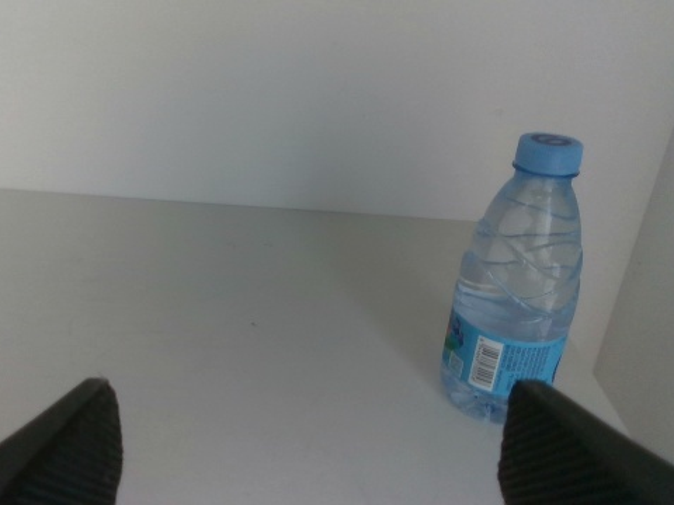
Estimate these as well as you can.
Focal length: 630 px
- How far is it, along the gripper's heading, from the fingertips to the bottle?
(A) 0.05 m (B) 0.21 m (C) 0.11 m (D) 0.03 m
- B
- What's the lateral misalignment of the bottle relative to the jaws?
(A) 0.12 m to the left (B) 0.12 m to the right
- B
